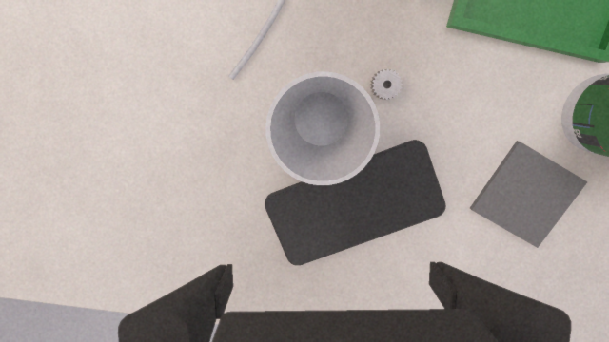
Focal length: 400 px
the phone @ (357,204) range from camera = 35cm
the point at (90,24) z distance from camera = 33cm
lens-to-cup @ (323,128) distance = 34cm
Euclidean distance the tile @ (527,194) to the gear @ (392,84) = 16cm
depth order the point at (283,129) vs the point at (416,177) - farther = the point at (416,177)
